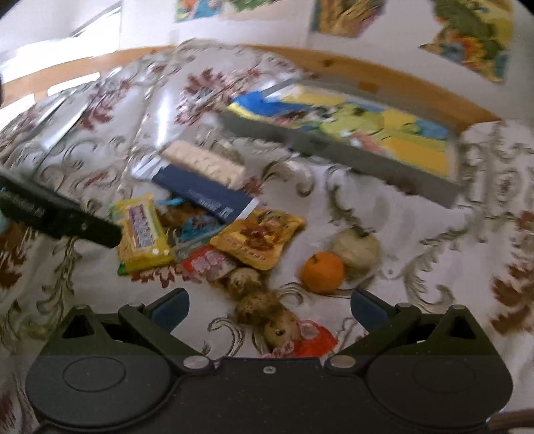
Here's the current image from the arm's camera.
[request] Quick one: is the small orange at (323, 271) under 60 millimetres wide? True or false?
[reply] True.
